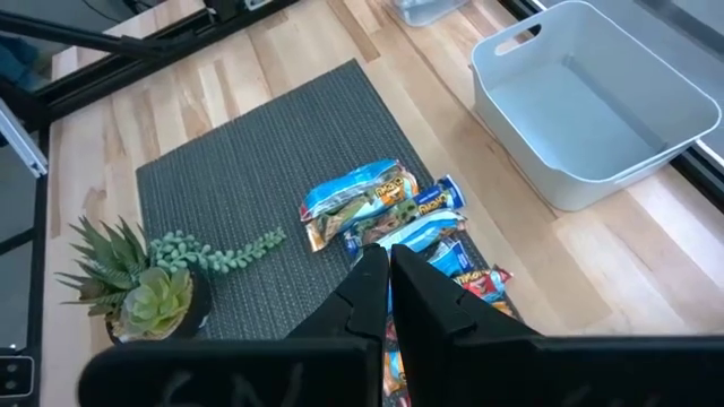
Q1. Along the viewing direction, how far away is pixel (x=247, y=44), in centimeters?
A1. 60 cm

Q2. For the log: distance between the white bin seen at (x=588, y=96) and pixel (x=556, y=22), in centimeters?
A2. 9 cm

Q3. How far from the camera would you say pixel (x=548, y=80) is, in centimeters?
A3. 44 cm

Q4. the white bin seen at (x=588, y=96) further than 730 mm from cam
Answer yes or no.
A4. no

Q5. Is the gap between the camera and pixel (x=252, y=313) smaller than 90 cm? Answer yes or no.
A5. yes

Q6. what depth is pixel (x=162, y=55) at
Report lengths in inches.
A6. 24 in

